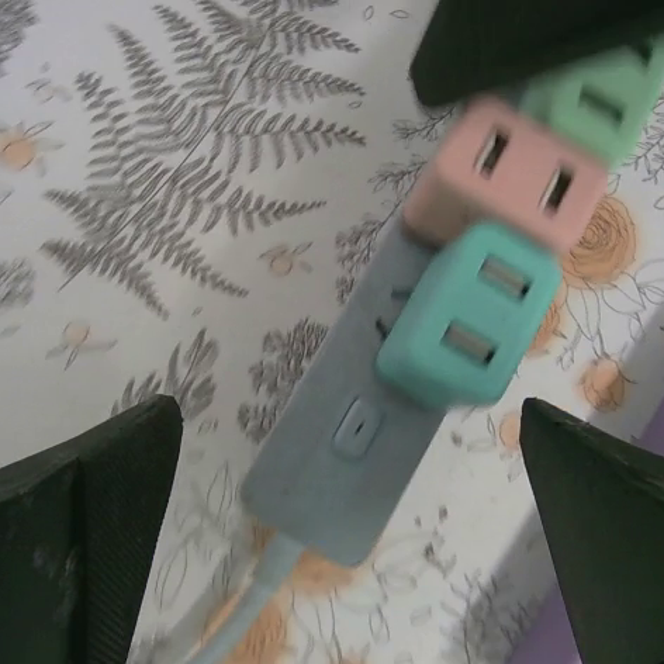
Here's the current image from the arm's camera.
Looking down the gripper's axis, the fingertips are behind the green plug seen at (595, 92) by 0.052 meters.
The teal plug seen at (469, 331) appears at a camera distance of 0.123 meters.
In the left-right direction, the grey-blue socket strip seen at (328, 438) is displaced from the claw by 0.005 meters left.
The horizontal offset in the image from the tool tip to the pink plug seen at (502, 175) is 0.036 meters right.
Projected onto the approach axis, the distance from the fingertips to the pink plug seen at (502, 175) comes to 0.032 meters.
